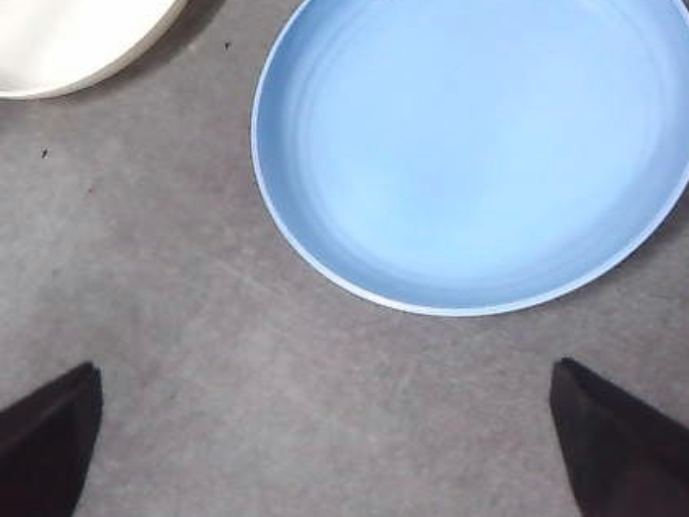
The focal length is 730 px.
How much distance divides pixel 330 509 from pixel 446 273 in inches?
4.34

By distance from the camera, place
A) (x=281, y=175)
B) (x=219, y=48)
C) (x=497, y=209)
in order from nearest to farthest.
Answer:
(x=497, y=209) → (x=281, y=175) → (x=219, y=48)

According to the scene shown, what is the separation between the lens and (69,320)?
14.81 inches

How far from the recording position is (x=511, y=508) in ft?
0.972

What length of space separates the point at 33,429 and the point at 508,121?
0.915ft

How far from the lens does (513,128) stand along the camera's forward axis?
1.101 ft

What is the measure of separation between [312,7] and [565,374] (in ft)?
0.944

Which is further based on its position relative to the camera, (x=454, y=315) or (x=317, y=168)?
(x=317, y=168)

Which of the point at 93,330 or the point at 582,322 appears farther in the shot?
the point at 93,330

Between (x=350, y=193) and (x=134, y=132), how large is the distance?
0.136m

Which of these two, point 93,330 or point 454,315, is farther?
point 93,330

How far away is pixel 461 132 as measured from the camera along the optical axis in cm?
34.2

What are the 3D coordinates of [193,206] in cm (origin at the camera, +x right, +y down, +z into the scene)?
(-7.8, -2.7, 37.7)

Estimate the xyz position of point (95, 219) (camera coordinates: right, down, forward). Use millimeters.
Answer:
(-133, -21, 391)

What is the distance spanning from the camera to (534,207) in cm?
32.2

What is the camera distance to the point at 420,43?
1.181 feet

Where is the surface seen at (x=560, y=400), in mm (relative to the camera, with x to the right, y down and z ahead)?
(35, 23, 121)

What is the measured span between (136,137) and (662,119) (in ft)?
0.865

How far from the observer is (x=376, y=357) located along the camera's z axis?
328 mm

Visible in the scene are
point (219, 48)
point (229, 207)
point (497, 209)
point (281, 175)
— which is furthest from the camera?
point (219, 48)

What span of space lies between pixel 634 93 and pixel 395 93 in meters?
0.107

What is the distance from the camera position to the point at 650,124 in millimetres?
313

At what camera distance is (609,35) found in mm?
331
